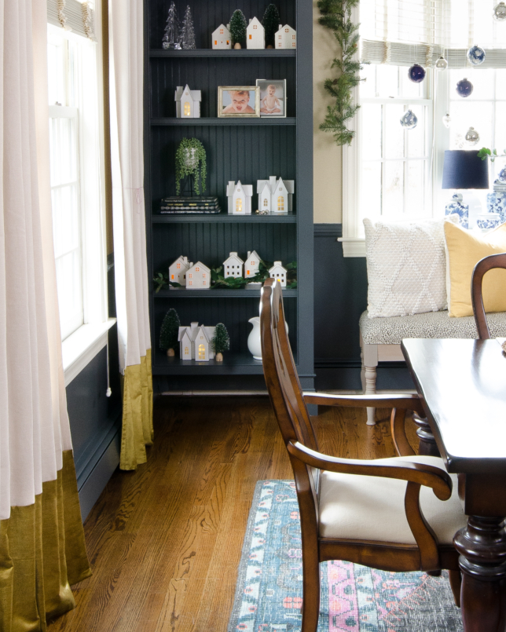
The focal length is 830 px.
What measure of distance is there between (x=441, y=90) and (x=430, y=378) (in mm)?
2931

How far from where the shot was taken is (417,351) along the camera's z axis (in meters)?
2.71

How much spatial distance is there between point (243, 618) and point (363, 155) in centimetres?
296

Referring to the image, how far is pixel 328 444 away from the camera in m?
4.00

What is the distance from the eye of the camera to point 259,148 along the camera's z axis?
4614 mm

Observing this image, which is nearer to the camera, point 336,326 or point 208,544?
point 208,544

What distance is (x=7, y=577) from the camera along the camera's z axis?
2223mm

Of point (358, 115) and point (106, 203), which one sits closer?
point (106, 203)

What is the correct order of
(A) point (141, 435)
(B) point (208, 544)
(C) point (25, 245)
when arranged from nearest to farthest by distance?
1. (C) point (25, 245)
2. (B) point (208, 544)
3. (A) point (141, 435)

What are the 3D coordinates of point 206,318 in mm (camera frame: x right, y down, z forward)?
(-262, 10, 4792)

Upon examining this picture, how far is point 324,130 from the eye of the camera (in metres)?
4.56

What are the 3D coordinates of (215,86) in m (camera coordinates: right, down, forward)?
(-0.20, -1.27, 4.56)

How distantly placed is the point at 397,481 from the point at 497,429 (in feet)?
1.29

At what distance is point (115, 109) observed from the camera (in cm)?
358

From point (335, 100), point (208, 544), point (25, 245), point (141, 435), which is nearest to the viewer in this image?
point (25, 245)

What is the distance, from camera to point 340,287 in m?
4.74

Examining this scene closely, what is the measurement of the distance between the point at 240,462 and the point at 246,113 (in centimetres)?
181

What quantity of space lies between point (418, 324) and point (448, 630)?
2008 millimetres

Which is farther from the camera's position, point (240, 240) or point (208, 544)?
point (240, 240)

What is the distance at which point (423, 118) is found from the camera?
4.83m

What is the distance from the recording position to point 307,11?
13.6 feet

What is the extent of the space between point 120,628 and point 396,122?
328 centimetres

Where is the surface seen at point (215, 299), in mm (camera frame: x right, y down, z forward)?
(-208, -97, 4769)
